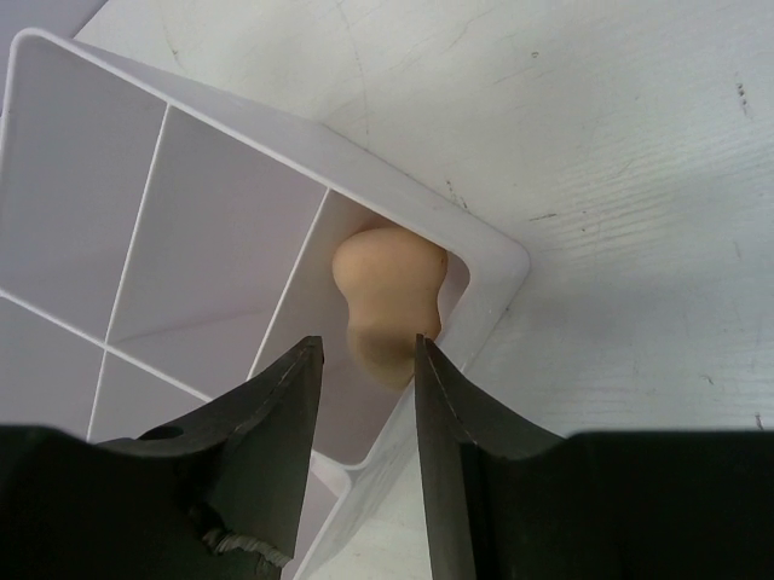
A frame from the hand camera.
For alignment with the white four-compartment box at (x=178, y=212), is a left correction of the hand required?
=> Yes.
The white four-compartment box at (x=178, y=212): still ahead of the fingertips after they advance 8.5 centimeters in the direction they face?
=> No.
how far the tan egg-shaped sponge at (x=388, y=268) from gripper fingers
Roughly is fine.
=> 0.03 meters.
